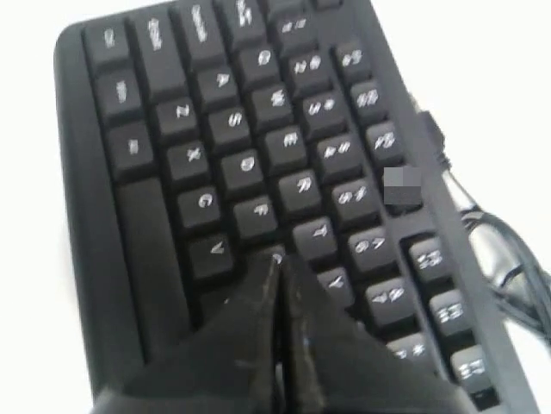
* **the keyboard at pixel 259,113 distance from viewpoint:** 17 cm
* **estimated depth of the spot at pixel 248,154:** 16 cm
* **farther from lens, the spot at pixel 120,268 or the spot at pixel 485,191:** the spot at pixel 485,191
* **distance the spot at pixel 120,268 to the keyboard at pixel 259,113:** 8 cm
